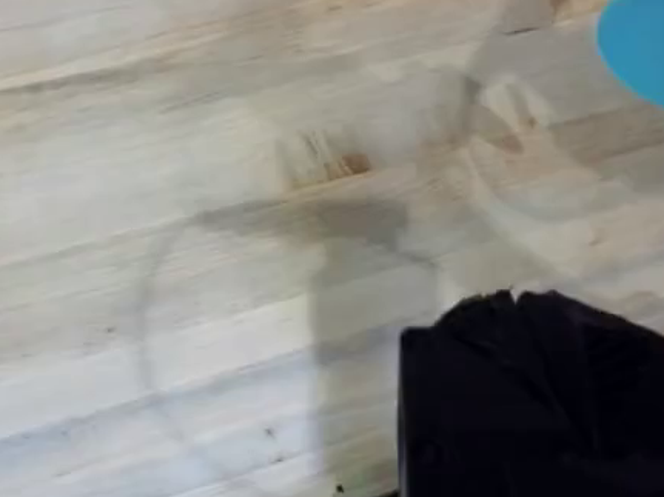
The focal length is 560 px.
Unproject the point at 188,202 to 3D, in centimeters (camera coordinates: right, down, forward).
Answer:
(-12.1, -3.9, 49.6)

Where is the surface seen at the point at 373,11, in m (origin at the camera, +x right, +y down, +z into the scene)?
(0.038, -0.212, 0.507)

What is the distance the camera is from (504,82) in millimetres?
515

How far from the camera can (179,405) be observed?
49.4cm

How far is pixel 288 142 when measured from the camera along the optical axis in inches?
19.77

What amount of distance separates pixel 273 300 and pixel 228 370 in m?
0.071

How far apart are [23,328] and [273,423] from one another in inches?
8.66

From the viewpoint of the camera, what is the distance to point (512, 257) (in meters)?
0.515

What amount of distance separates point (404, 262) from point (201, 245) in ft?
0.587

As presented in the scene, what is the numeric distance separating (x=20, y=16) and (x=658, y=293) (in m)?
0.620

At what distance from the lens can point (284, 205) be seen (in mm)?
501

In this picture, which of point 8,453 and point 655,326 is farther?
point 655,326

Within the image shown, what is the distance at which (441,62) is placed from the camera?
1.677 ft

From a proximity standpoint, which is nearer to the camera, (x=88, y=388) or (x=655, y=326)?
(x=88, y=388)

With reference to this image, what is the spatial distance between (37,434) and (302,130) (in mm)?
338

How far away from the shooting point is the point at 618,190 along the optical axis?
1.712 feet

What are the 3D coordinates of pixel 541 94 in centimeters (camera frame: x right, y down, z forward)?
(19.8, -14.5, 51.7)

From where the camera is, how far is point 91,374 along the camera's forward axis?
1.605 ft

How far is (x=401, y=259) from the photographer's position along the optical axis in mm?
508

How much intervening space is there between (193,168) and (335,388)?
0.751 feet
